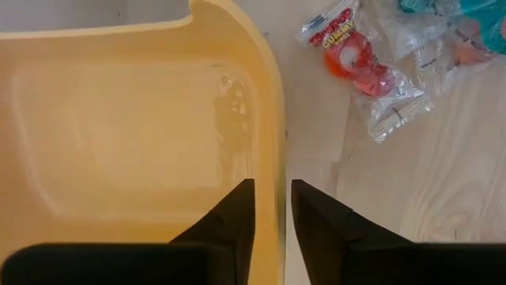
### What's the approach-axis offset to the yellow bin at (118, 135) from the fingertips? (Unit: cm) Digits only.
7.0

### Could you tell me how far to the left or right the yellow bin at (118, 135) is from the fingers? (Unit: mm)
104 to the left

